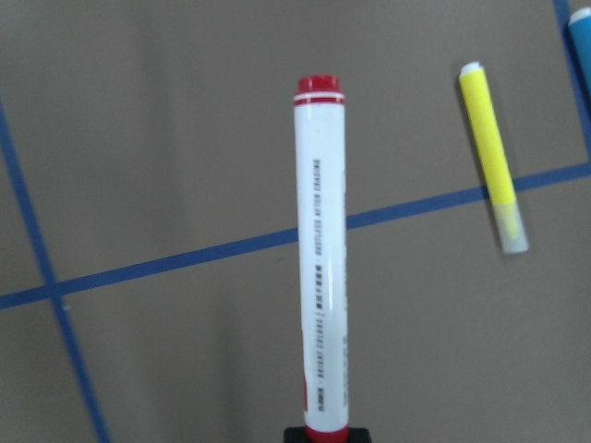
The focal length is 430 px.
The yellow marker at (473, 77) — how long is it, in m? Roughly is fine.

0.13m.

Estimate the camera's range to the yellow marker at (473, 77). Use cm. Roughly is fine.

Looks like 28cm.

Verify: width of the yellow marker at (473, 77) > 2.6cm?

no

